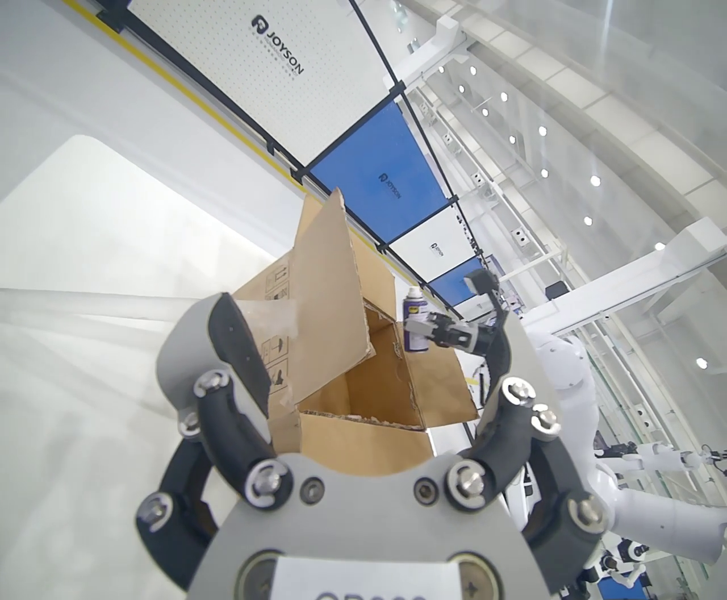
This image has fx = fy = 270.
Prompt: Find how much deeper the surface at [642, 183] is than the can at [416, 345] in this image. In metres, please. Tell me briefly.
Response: The range offset of the surface at [642, 183] beyond the can at [416, 345] is 3.98 m.

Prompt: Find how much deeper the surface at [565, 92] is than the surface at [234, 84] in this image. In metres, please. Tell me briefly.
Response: The range offset of the surface at [565, 92] beyond the surface at [234, 84] is 3.04 m.

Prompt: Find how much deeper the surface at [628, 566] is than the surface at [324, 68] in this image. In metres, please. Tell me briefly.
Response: The range offset of the surface at [628, 566] beyond the surface at [324, 68] is 1.31 m.

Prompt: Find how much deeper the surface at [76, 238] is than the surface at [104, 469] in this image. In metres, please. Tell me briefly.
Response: The range offset of the surface at [76, 238] beyond the surface at [104, 469] is 0.07 m.

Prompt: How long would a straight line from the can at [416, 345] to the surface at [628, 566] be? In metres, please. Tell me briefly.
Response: Measured point to point, the can at [416, 345] and the surface at [628, 566] are 5.58 m apart.

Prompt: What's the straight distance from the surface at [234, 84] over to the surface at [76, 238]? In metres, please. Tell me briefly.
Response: Going straight from the surface at [234, 84] to the surface at [76, 238] covers 2.07 m.

